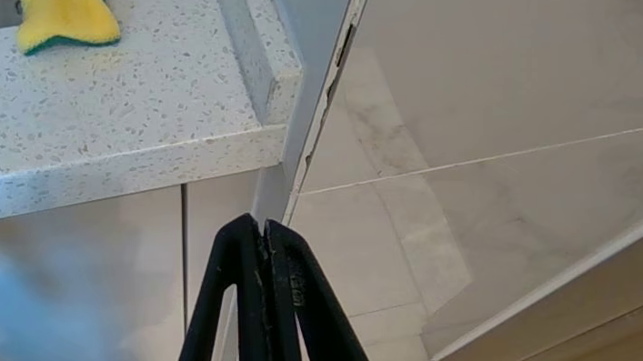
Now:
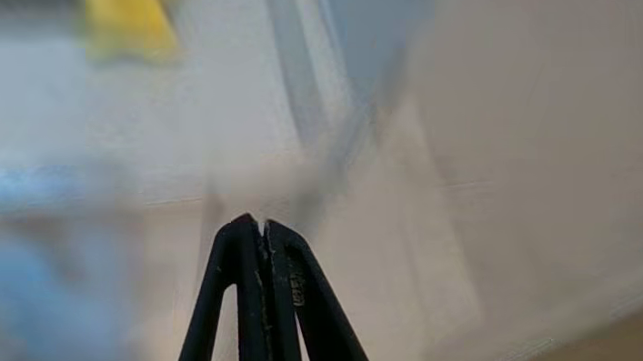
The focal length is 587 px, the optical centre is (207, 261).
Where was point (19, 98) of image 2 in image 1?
out of view
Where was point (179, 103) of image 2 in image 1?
[126, 87]
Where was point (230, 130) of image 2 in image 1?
[182, 110]
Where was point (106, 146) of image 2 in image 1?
[52, 141]
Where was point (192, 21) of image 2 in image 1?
[132, 1]
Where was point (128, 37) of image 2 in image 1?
[65, 24]
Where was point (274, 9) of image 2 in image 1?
out of view
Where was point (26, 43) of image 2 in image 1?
out of view
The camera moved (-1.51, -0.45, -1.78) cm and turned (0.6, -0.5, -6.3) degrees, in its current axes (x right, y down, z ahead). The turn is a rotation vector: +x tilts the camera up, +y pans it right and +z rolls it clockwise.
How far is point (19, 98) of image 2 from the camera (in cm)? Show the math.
Same point in image 1: out of view, so can't triangulate
Depth: about 33.0 cm
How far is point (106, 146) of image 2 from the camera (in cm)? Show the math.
Same point in image 1: (52, 141)
Lens distortion: small
Corrected for the turn = (52, 141) rotated by (-0.6, 0.5, 6.3) degrees = (71, 132)
Disparity in x = 71 - 106 = -35 px
Pixels from centre = 71 - 207 = -136 px
Depth = (focal length * move right - pixels from centre * move ahead) / disparity = (587 * (-1.51) - (-136) * (-1.78)) / (-35) = (-886.37 - 242.08) / (-35) = -1128.45 / (-35) = 32.2 cm
